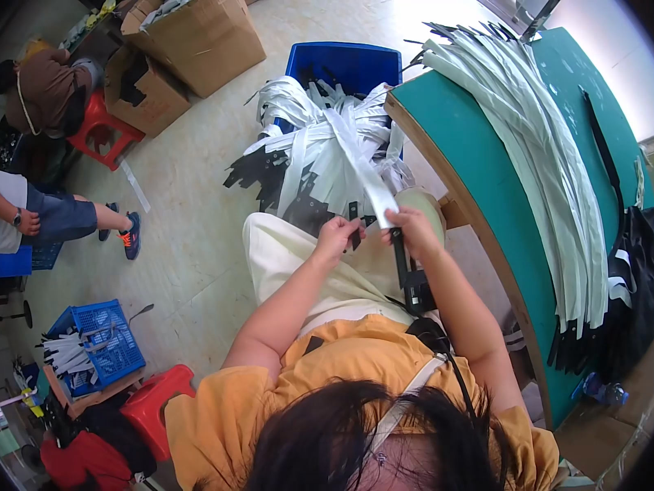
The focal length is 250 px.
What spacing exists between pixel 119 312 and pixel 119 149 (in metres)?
1.00

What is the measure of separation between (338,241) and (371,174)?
0.16m

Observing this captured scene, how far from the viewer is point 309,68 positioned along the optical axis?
89.0 cm

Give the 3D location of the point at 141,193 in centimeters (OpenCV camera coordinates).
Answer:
(-106.8, -30.7, 113.5)

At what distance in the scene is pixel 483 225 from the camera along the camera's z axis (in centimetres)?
38.8

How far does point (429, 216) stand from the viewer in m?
0.47

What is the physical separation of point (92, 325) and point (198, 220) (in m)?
0.89

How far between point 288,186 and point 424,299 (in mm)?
444

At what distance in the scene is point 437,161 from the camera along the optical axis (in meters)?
0.41

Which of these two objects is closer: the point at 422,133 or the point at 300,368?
the point at 300,368

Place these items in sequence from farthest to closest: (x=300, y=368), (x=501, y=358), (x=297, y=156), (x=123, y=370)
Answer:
(x=123, y=370), (x=297, y=156), (x=501, y=358), (x=300, y=368)

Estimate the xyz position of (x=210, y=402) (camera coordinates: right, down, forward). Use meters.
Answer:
(-0.097, 0.133, 0.164)

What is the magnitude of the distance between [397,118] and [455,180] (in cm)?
15.7

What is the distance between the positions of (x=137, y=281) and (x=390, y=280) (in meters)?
1.40

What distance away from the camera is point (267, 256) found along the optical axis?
0.54 metres

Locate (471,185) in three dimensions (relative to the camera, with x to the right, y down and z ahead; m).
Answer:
(0.249, -0.102, 0.372)

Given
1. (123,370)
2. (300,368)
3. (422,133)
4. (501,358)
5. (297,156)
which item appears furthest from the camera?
(123,370)

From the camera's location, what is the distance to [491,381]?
0.26 meters

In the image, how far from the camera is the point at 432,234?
1.199 feet

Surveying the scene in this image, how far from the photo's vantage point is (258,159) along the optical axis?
0.69m

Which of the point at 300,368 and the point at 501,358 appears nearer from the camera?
the point at 300,368

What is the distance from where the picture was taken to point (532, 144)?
343mm
